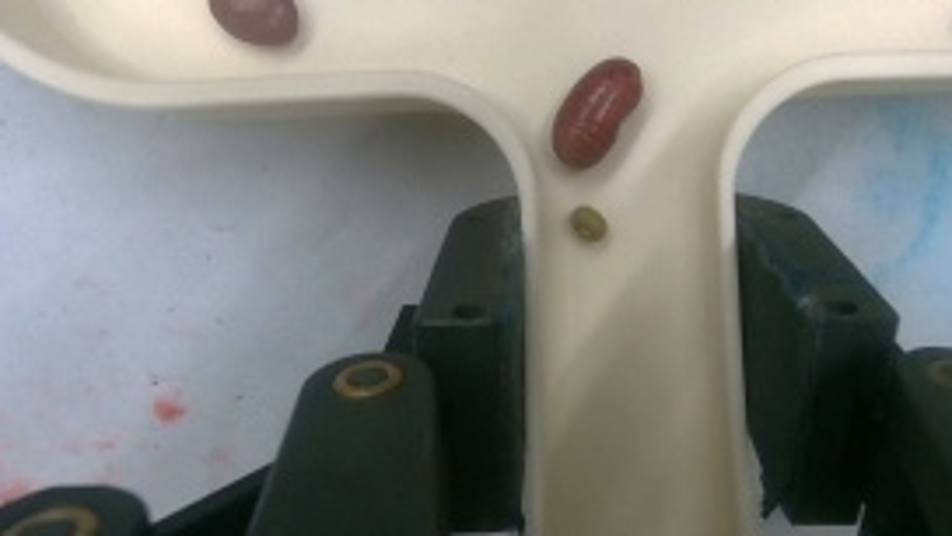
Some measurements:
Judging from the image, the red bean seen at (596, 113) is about 1.6 cm long.
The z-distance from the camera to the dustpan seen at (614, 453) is 10.0 cm.
